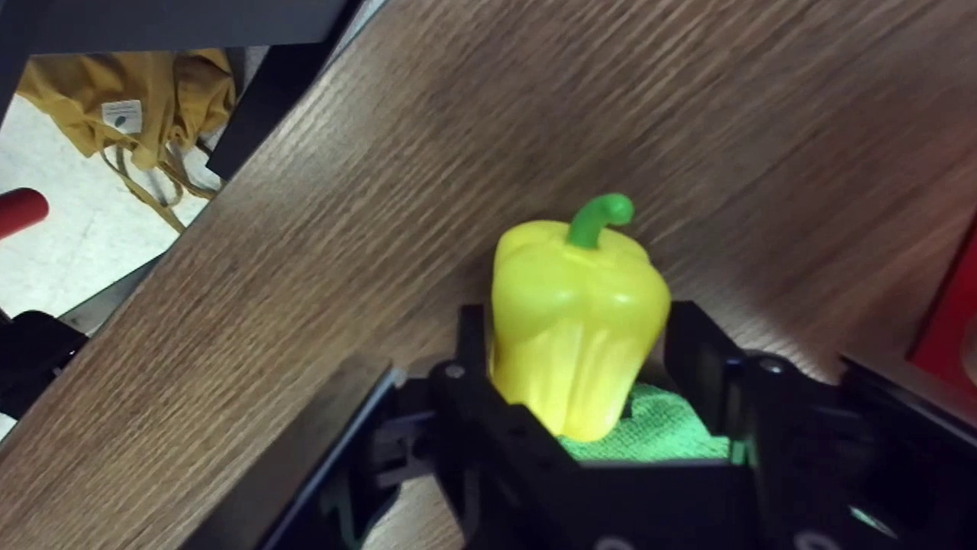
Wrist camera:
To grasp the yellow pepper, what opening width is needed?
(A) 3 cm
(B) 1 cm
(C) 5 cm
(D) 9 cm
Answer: (C)
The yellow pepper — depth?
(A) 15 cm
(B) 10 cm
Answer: (A)
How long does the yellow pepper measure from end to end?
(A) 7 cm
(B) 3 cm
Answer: (A)
